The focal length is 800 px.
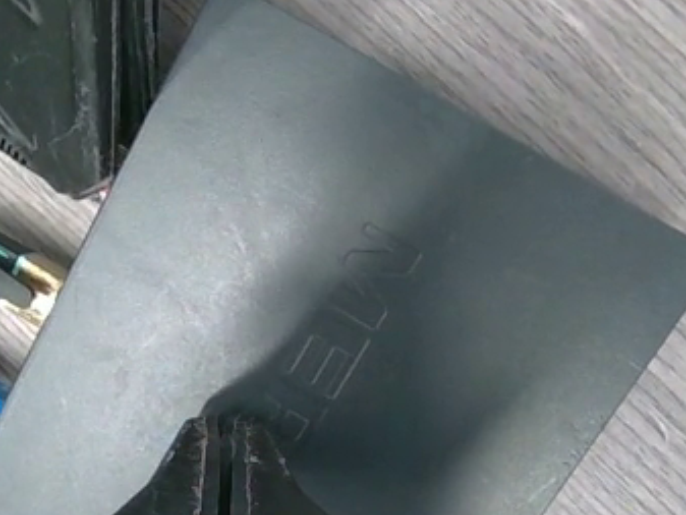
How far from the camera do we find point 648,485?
17.0 cm

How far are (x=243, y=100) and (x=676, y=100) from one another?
0.084 metres

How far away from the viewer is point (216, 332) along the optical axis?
0.146 metres

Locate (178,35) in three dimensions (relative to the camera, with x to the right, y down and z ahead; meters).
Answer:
(-0.035, -0.046, 0.168)

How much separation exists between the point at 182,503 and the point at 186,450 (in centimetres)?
2.6

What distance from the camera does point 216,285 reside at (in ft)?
0.478

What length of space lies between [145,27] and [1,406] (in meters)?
0.077

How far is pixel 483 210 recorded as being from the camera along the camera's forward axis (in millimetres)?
143

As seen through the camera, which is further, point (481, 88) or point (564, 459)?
point (481, 88)

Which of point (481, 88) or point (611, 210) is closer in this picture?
point (611, 210)

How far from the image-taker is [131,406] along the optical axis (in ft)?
0.482

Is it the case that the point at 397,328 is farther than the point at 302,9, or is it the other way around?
the point at 302,9

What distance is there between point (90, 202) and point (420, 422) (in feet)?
0.279

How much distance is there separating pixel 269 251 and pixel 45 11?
5.4cm

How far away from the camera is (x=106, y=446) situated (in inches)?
5.81

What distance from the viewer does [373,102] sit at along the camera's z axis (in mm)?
143

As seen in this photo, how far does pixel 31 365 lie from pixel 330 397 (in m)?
0.058

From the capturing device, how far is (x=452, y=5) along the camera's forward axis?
0.166 metres

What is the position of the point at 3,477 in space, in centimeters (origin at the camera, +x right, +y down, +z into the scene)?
(-6.7, 4.3, 14.8)

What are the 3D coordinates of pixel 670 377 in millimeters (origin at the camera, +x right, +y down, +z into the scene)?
(66, 25, 169)

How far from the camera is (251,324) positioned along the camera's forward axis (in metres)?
0.146
